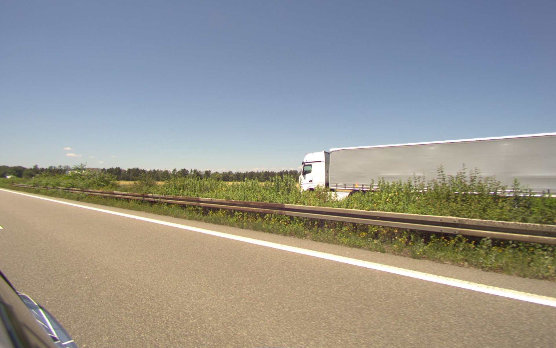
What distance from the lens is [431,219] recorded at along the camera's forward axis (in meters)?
5.42

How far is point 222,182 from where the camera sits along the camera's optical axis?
12.5 m

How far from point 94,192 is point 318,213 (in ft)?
53.3

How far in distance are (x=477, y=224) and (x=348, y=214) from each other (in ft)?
7.94

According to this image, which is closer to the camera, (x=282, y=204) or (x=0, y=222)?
(x=282, y=204)

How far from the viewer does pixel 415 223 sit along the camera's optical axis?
5662 mm

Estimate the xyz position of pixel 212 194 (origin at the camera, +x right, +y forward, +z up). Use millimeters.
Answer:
(-2190, 10423, -760)

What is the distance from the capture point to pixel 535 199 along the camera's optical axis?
216 inches

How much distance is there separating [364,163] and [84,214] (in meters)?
15.9

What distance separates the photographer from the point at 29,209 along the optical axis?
46.1 feet

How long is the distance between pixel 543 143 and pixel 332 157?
11326 mm

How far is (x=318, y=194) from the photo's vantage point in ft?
28.2

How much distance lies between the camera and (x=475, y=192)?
6.14 m

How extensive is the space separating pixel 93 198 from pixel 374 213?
56.1ft

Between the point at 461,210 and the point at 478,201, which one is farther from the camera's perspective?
the point at 478,201

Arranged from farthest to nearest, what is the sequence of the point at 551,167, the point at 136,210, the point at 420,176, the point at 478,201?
the point at 551,167 > the point at 136,210 > the point at 420,176 > the point at 478,201

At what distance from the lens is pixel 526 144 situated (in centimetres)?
1404

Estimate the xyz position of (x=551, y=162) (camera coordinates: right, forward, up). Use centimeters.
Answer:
(1290, 1341, 48)

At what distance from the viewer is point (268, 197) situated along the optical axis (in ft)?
28.0

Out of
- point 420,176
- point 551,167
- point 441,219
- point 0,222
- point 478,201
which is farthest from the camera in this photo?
point 551,167

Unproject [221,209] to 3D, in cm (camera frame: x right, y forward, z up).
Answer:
(-182, 1004, -124)

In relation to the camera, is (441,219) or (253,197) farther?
(253,197)

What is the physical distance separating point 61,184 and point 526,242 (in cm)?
2896
